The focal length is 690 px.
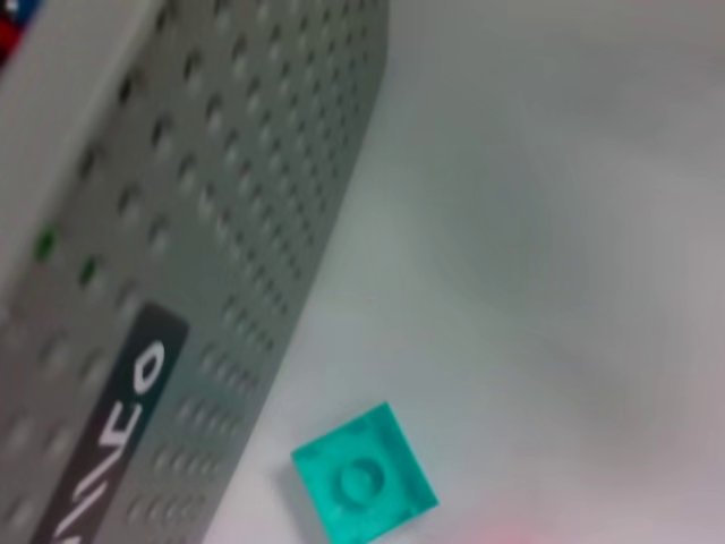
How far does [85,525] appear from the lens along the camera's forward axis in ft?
0.370

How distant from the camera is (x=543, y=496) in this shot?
0.664 ft

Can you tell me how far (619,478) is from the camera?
7.97 inches

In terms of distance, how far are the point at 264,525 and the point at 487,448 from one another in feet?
0.230

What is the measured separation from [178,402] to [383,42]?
0.417 ft

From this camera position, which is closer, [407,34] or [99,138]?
[99,138]

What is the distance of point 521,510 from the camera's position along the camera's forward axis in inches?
7.95

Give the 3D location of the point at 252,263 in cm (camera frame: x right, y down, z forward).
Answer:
(-2.2, -0.3, 14.7)

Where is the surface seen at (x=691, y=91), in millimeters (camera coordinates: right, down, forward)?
(113, -62, 234)

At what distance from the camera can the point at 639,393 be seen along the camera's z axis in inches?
8.21

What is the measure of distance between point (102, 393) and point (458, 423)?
0.131 m

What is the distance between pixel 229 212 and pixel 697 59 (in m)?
0.190

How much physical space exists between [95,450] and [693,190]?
0.646 feet

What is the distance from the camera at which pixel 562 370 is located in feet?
0.695

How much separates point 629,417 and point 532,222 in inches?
2.62

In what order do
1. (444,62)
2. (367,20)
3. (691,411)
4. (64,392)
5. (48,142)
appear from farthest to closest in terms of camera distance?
1. (444,62)
2. (691,411)
3. (367,20)
4. (64,392)
5. (48,142)

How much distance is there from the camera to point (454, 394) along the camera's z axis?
212mm

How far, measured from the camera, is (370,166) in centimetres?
23.4

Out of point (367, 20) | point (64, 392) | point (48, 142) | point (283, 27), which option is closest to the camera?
point (48, 142)

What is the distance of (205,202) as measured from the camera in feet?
0.365

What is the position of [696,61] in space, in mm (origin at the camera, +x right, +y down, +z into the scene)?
(116, -73, 237)

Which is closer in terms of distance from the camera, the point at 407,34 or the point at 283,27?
the point at 283,27

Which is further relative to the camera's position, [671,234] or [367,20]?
[671,234]
